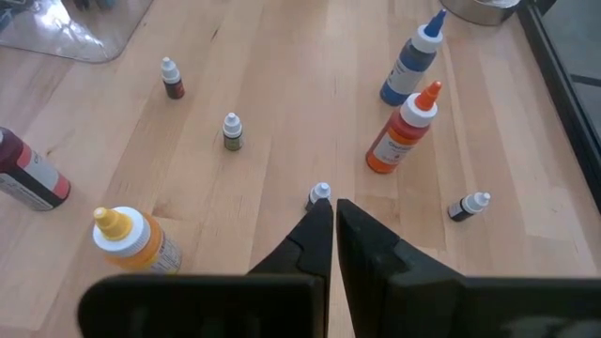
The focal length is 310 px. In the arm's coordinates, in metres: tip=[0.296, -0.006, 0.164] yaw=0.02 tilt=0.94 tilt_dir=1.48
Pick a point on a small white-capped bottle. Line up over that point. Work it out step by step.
Small white-capped bottle: at (232, 125)
Where the gripper would land: (280, 302)
Offset right in the picture ~ -0.055 m
Offset up in the picture ~ 0.145 m
Picture right, in the arm's axes = (cos(yaw), sin(yaw)) = (cos(0.02), sin(0.02)) = (1.000, 0.020)
Picture up, in the arm's axes = (-sin(yaw), cos(yaw)) = (-0.020, 1.000)
Move = offset right * picture right + offset up * picture up = -0.055 * (1.000, 0.020) + 0.145 * (-0.020, 1.000) = (-0.058, 0.144) m
New position = tip + move = (0.296, -0.006) + (-0.058, 0.144) = (0.238, 0.138) m
Distance to move = sqrt((-0.058)**2 + 0.144**2) = 0.155 m
Lined up to begin with (within 0.02 m)? 0.155 >= 0.02, so no
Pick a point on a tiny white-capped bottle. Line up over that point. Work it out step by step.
Tiny white-capped bottle: at (320, 188)
Where the gripper would land: (280, 302)
Offset right in the picture ~ 0.027 m
Offset up in the picture ~ 0.084 m
Picture right, in the arm's axes = (cos(yaw), sin(yaw)) = (cos(0.02), sin(0.02)) = (1.000, 0.020)
Picture up, in the arm's axes = (-sin(yaw), cos(yaw)) = (-0.020, 1.000)
Move = offset right * picture right + offset up * picture up = 0.027 * (1.000, 0.020) + 0.084 * (-0.020, 1.000) = (0.025, 0.085) m
New position = tip + move = (0.296, -0.006) + (0.025, 0.085) = (0.321, 0.079) m
Distance to move = sqrt(0.025**2 + 0.085**2) = 0.089 m
Lined up to begin with (within 0.02 m)? 0.089 >= 0.02, so no
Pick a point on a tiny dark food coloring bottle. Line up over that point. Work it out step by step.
Tiny dark food coloring bottle: at (474, 202)
Where the gripper would land: (280, 302)
Offset right in the picture ~ 0.176 m
Offset up in the picture ~ 0.084 m
Picture right, in the arm's axes = (cos(yaw), sin(yaw)) = (cos(0.02), sin(0.02)) = (1.000, 0.020)
Picture up, in the arm's axes = (-sin(yaw), cos(yaw)) = (-0.020, 1.000)
Move = offset right * picture right + offset up * picture up = 0.176 * (1.000, 0.020) + 0.084 * (-0.020, 1.000) = (0.174, 0.088) m
New position = tip + move = (0.296, -0.006) + (0.174, 0.088) = (0.470, 0.082) m
Distance to move = sqrt(0.174**2 + 0.088**2) = 0.195 m
Lined up to begin with (within 0.02 m)? 0.195 >= 0.02, so no
